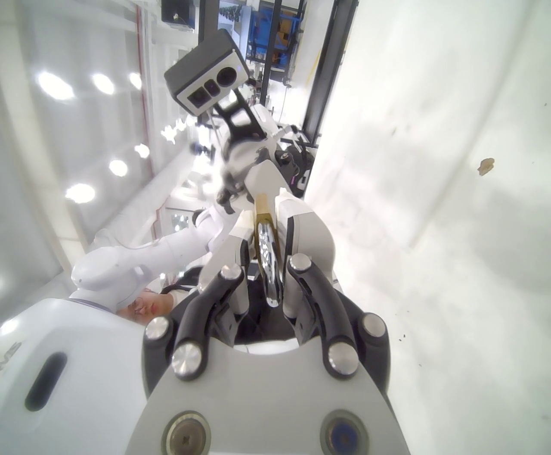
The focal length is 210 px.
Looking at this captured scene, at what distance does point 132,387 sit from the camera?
0.262m

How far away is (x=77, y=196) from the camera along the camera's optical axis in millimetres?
3110

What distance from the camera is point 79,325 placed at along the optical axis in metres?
0.285

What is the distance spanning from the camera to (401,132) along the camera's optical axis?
0.250 m

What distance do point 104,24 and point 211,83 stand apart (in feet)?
15.884

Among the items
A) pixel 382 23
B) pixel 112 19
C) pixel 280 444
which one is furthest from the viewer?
pixel 112 19

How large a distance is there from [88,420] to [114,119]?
15.448 ft

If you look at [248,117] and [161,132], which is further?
[161,132]

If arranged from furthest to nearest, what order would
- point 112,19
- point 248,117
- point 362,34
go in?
point 112,19 → point 362,34 → point 248,117

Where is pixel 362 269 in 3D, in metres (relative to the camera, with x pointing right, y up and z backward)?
(0.132, -0.074, -0.303)

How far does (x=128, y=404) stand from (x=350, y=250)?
377 mm

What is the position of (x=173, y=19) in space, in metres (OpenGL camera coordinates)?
(-1.648, 3.319, -3.203)

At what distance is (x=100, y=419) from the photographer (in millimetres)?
222

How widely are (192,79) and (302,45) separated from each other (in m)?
4.011

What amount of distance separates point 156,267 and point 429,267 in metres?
0.480

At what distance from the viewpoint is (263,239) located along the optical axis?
0.114m

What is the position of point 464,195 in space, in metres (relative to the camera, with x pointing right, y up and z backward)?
(0.165, 0.021, -0.169)

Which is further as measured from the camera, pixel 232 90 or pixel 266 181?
pixel 232 90

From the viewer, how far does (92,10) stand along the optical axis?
105.08 inches

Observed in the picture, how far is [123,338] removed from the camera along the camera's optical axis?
0.305 m

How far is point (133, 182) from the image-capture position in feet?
14.102

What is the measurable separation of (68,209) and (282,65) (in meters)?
3.963

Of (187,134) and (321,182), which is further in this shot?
(187,134)
